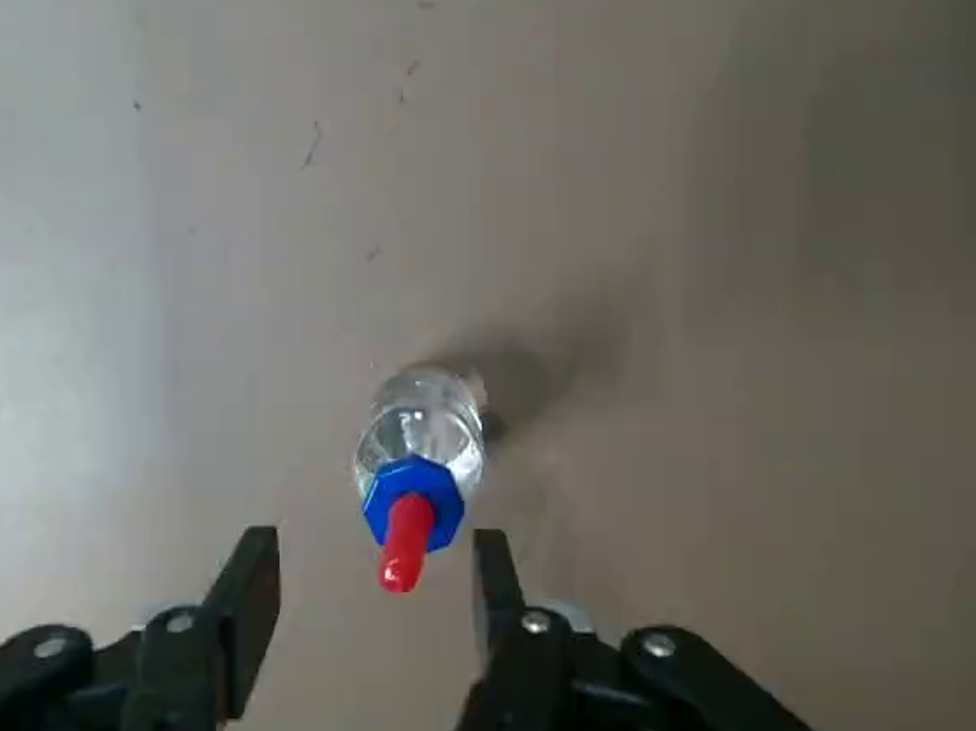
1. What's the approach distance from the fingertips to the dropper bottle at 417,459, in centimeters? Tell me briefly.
Close to 9.1 centimetres.
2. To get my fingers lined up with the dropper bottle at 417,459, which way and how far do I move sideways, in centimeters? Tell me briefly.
Approximately 0.9 centimetres to the right.
